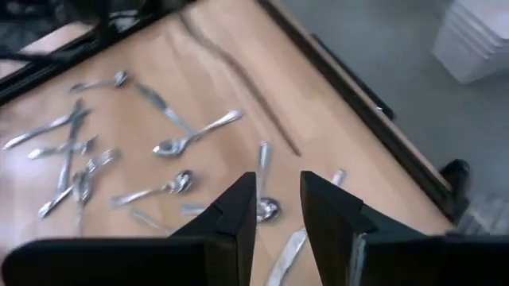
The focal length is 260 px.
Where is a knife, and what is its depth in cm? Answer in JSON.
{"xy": [149, 94], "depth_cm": 57.7}
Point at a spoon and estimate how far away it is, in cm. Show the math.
Position in the image: (170, 148)
Edge pixels: (156, 154), (242, 116)
Apparent size = √((242 - 156)² + (154 - 116)²) = 94 px
Physical size ≈ 17.7 cm
Distance = focal length × physical size / apparent size = 260 × 17.7 / 94 = 49.0 cm
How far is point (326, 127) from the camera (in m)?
0.454
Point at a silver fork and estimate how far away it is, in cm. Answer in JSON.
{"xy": [110, 155], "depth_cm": 52.1}
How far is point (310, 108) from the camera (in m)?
0.477
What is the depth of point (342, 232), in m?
0.067
